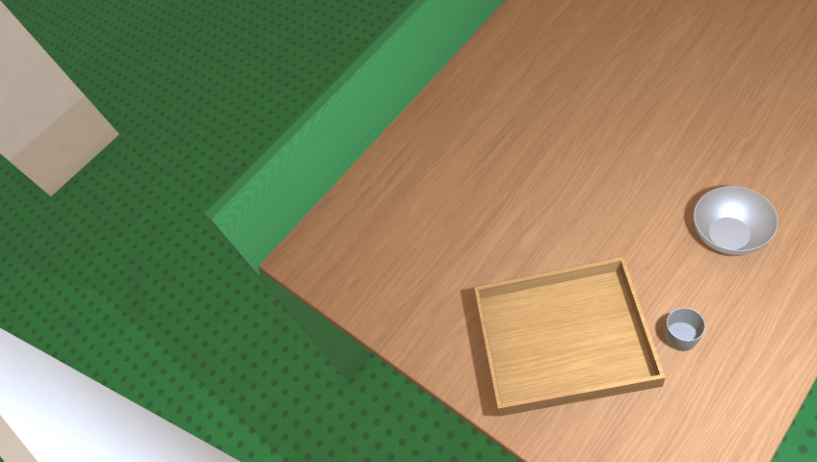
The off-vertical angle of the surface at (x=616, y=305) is 90 degrees.
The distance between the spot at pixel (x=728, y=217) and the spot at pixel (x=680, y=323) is 21.3 cm.
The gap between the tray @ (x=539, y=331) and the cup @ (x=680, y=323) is 2.4 cm.
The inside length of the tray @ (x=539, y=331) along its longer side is 23.0 cm.
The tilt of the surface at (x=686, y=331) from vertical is 90 degrees.
